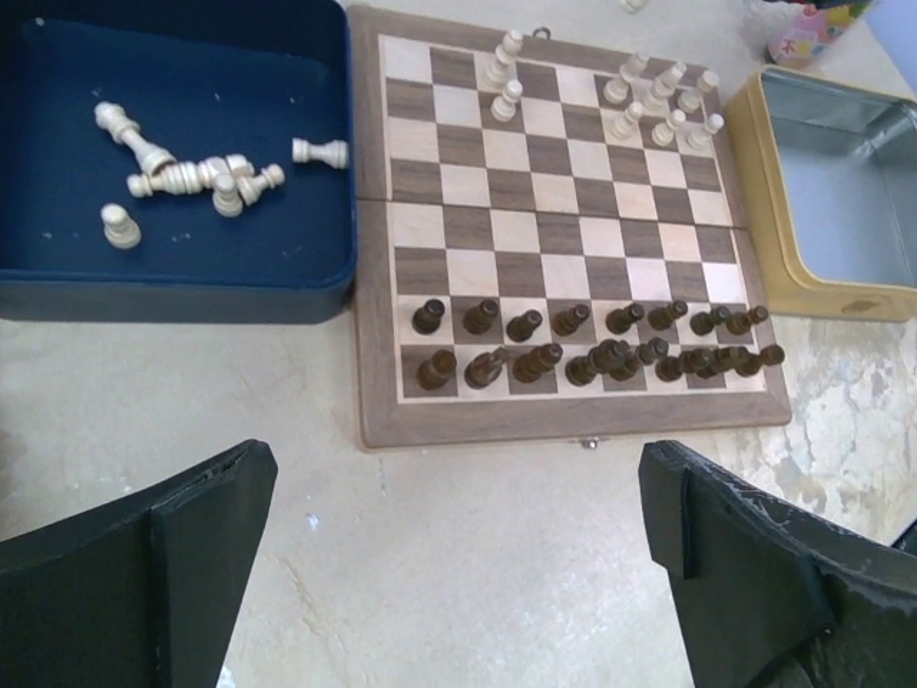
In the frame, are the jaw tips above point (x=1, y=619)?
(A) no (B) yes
B
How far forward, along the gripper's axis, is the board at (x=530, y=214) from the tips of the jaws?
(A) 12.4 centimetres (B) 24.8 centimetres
B
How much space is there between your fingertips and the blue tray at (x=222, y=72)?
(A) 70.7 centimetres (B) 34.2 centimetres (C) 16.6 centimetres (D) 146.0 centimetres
B
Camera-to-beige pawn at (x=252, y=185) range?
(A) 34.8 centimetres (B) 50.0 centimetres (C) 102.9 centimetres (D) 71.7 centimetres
A
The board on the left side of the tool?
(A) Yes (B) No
B
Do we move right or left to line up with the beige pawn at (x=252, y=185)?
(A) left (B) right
A
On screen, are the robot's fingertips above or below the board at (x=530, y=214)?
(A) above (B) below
B
